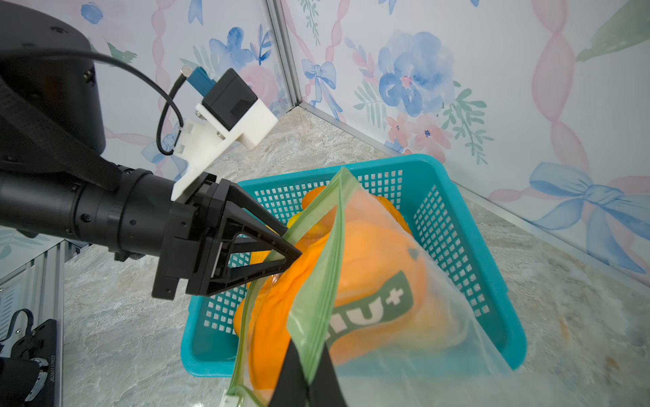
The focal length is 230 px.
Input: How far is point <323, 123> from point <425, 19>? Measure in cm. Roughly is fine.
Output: 32 centimeters
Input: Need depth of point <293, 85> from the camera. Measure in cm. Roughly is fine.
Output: 71 centimeters
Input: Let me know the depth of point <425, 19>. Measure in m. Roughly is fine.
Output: 0.34 meters
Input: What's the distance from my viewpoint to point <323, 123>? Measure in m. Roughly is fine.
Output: 0.63 meters
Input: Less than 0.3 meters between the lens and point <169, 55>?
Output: no
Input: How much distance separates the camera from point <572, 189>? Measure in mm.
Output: 316 millimeters
